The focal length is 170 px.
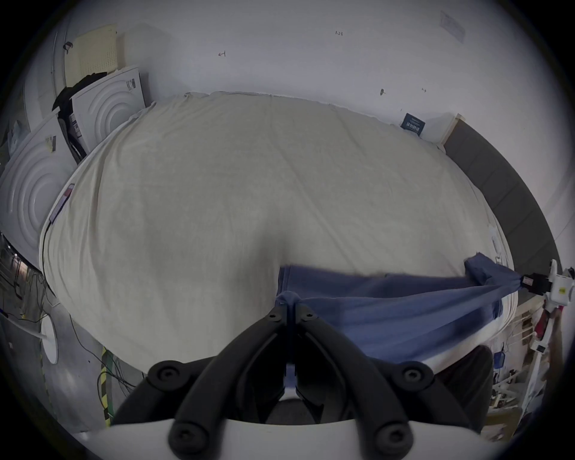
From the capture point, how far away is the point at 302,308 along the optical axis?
9.9 centimetres

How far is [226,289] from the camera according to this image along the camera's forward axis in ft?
0.662

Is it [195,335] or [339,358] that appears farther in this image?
[195,335]

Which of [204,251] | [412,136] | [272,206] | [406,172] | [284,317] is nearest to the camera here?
[284,317]

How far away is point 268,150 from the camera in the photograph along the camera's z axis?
36.6cm

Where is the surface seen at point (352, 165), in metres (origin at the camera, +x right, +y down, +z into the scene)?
(0.160, -0.162, 0.383)

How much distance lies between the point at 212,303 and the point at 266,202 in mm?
177

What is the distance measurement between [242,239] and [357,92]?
110.5 centimetres

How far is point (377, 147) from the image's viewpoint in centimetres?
48.6

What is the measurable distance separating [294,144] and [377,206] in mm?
250

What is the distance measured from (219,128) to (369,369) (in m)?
0.557

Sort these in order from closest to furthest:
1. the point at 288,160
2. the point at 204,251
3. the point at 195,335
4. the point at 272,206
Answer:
the point at 195,335 → the point at 204,251 → the point at 272,206 → the point at 288,160

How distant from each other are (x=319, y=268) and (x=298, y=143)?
33.0 centimetres

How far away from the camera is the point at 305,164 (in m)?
0.353

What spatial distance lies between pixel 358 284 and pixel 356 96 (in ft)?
3.616

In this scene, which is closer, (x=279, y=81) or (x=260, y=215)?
(x=260, y=215)

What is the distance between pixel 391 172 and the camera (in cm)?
40.3

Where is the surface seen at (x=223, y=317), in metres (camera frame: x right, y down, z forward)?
(-0.080, 0.108, 0.183)

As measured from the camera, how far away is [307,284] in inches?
8.47

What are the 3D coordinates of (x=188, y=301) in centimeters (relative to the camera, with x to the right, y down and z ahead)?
(-12.9, 9.1, 18.4)

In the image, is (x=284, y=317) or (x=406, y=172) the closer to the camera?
(x=284, y=317)

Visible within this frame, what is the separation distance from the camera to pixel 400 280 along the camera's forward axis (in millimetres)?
231

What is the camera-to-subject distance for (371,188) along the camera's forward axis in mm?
345
